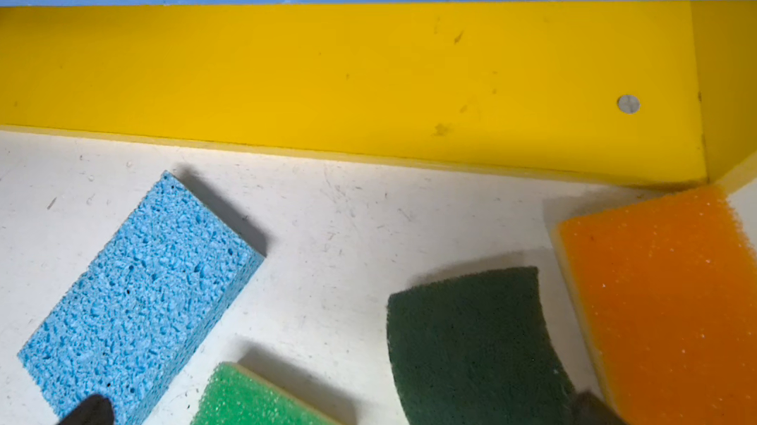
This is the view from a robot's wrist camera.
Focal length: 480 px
Which direction, right or left, gets the blue sponge at pixel 120,336 over to the orange sponge at pixel 703,366?
(A) right (B) left
A
Which direction, right or left, would a robot push the blue sponge at pixel 120,336 to get it to the dark-green sponge at pixel 482,383?
(A) left (B) right
B
Does 3.9 cm of forward motion undershoot the dark-green sponge at pixel 482,383, in terms of where the gripper's fingertips end up?
(A) Yes (B) No
A
